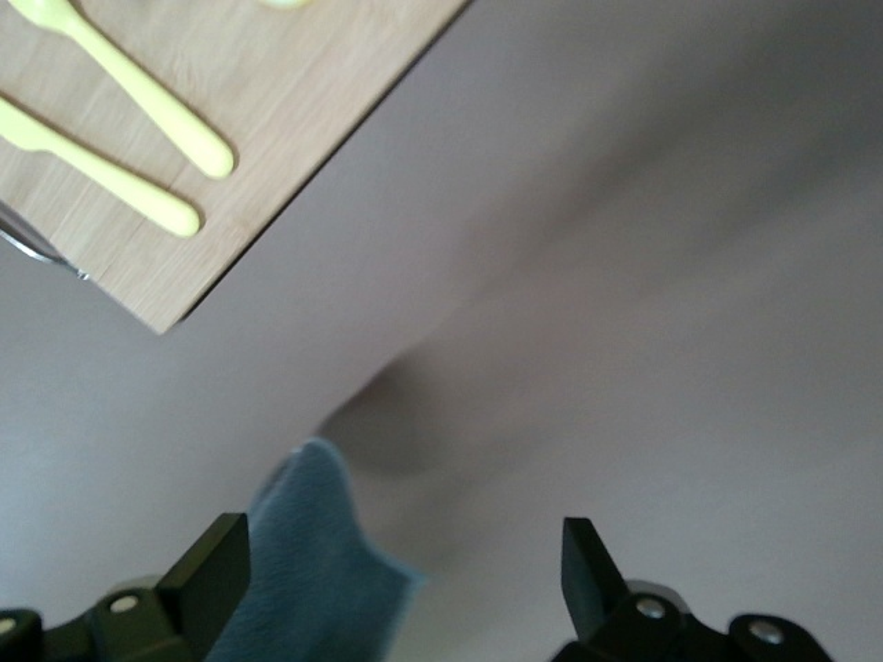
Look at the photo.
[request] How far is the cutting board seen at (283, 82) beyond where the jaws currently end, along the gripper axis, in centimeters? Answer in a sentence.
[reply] Along where the gripper points, the separation between its tips and the cutting board seen at (283, 82) is 14.8 cm.
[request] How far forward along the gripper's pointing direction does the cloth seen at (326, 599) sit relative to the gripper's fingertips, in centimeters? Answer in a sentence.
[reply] For the fingertips to be even with the cloth seen at (326, 599), the arm must advance 7.9 cm.
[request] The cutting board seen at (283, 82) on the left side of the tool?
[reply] Yes.
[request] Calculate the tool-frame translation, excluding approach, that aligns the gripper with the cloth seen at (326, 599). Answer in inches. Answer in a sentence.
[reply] Aligning the claw with the cloth seen at (326, 599) in the tool frame takes 1.7 in left and 3.0 in down.
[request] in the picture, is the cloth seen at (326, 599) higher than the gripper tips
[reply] No.
